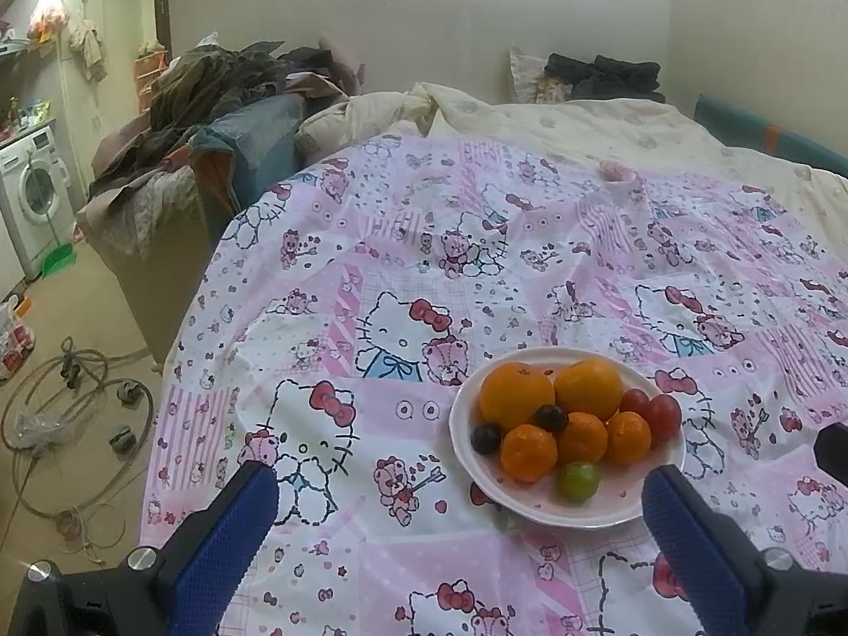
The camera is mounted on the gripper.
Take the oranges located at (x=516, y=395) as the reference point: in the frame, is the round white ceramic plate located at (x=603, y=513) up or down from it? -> Down
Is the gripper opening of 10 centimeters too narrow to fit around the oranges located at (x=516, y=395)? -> No
